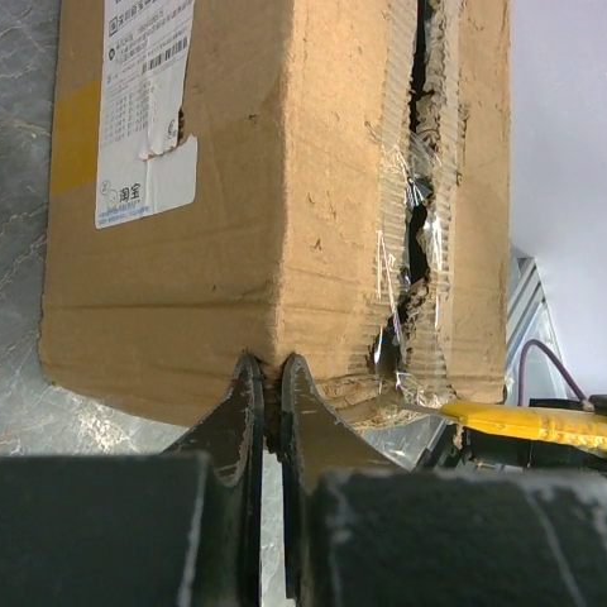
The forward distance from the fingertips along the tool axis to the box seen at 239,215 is 3.1 centimetres.
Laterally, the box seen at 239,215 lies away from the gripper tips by 1.0 centimetres left.
